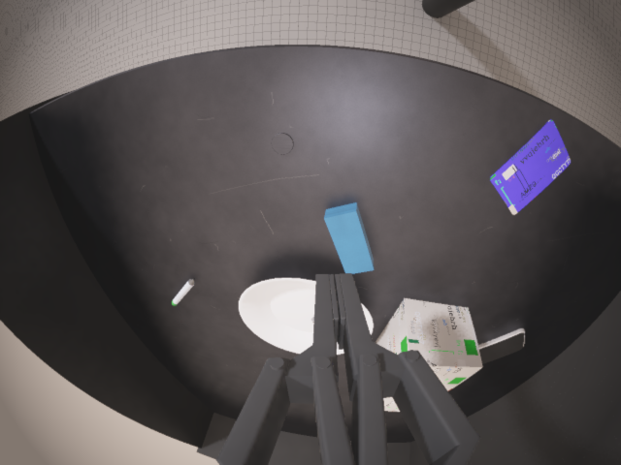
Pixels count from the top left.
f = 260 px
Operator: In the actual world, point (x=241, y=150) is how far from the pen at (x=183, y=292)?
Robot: 24.1 centimeters.
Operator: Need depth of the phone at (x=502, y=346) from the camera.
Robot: 31.1 centimeters.
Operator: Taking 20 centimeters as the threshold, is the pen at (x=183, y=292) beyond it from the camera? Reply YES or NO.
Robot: YES.
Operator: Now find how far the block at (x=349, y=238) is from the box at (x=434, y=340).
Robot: 14.7 centimeters.
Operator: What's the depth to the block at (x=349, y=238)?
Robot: 22.6 centimeters.
